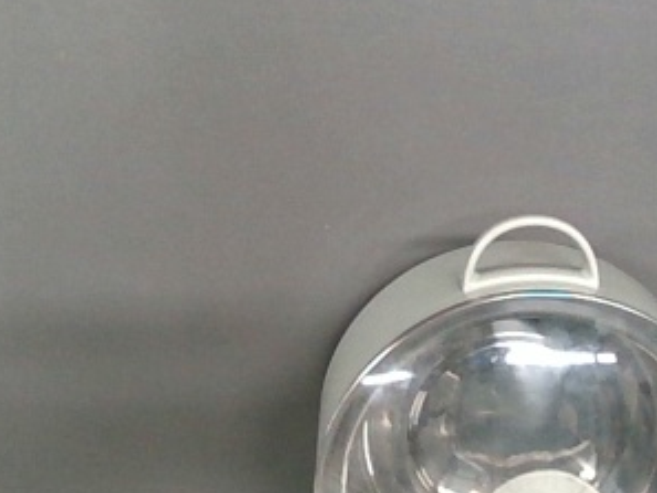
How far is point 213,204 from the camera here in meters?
0.568

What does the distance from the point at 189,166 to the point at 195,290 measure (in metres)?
0.083

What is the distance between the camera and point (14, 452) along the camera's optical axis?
0.610 metres

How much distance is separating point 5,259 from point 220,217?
0.148m

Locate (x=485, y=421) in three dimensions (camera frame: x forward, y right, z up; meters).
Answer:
(0.571, 0.106, -0.118)

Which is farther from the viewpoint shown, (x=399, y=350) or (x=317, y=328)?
(x=317, y=328)

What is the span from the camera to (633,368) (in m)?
0.499

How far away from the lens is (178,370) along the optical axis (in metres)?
0.592

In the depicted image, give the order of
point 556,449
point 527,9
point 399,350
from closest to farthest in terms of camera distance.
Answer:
1. point 399,350
2. point 527,9
3. point 556,449

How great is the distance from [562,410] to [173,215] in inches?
11.34

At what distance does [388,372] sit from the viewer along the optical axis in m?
0.456

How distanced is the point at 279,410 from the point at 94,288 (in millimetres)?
151

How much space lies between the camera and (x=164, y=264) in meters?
0.577

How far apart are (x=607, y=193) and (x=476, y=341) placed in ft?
0.433

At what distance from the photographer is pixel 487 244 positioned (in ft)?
1.509

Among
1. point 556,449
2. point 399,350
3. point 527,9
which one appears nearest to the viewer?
point 399,350

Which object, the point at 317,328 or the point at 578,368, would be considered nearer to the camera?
the point at 578,368

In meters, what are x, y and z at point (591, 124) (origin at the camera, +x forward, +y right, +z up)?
(0.547, 0.170, 0.078)

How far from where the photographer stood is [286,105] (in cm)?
55.3

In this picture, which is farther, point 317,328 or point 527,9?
point 317,328

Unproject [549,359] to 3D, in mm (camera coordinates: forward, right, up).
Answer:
(540, 141, -72)

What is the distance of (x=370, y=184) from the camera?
1.839 feet

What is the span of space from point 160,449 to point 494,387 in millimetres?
237
